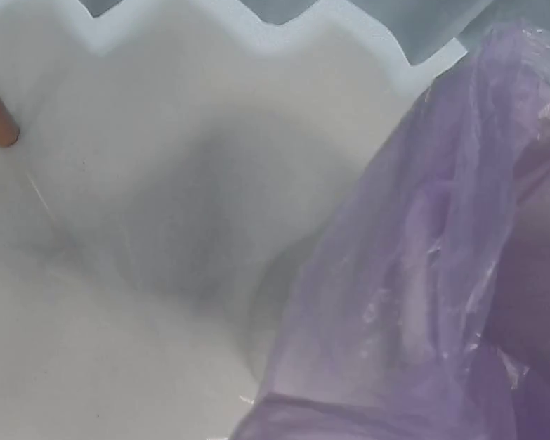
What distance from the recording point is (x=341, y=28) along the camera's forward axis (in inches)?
18.34

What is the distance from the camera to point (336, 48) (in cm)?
45.2

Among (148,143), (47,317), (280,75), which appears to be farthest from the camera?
(280,75)

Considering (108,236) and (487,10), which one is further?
(487,10)

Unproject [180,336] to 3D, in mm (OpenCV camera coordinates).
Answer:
(-82, 100, 299)

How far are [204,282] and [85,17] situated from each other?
32.5 centimetres

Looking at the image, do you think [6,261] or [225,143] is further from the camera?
[225,143]

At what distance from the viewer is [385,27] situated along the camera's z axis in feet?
1.512

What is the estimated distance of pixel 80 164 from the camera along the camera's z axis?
1.027ft

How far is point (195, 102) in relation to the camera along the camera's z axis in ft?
1.205

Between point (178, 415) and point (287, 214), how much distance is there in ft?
0.704

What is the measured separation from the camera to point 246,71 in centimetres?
39.8

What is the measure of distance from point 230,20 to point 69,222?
0.298m

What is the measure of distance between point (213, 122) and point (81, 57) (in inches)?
6.29

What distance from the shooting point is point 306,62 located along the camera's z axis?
0.429 metres

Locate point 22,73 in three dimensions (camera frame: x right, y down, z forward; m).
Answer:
(-0.257, -0.159, 0.317)

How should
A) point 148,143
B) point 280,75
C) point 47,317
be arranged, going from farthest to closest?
1. point 280,75
2. point 148,143
3. point 47,317

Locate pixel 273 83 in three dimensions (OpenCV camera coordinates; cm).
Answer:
(0.0, -15.4, 40.4)

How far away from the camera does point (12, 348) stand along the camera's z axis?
0.249 meters

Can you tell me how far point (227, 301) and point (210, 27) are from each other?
1.022ft

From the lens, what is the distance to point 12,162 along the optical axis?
29.2 centimetres

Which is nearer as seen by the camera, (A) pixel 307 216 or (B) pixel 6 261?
(B) pixel 6 261

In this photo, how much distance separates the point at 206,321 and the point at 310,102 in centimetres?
26.6
